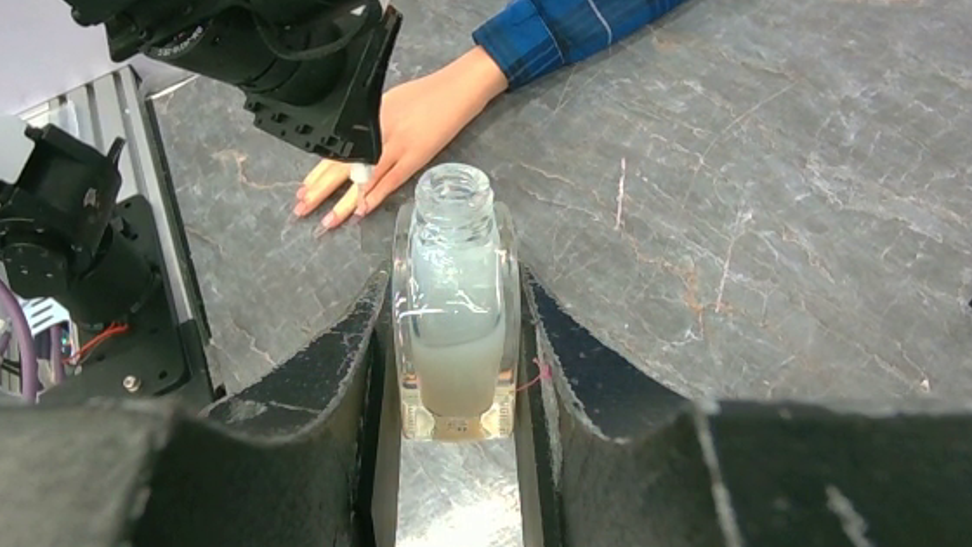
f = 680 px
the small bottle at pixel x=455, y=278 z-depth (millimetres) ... 108
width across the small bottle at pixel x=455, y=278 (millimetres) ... 21
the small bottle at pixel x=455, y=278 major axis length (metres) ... 0.049
